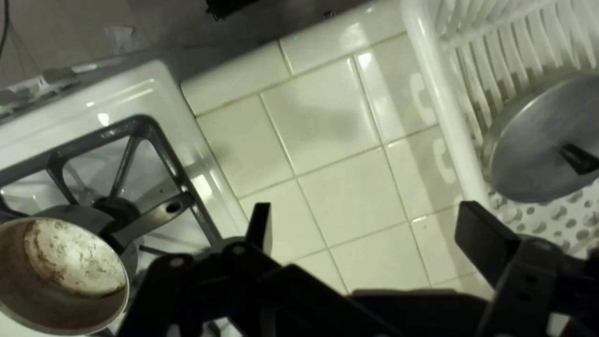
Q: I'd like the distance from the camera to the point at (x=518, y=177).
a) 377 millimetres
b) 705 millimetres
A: a
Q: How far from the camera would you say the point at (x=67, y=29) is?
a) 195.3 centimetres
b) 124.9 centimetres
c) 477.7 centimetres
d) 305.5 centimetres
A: b
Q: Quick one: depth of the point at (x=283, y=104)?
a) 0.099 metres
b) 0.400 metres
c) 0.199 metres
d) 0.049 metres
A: b
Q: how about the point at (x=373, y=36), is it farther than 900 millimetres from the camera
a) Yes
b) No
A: b
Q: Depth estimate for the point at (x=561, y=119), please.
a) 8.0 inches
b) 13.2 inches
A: b
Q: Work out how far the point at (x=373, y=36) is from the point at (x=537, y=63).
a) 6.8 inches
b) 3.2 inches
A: a
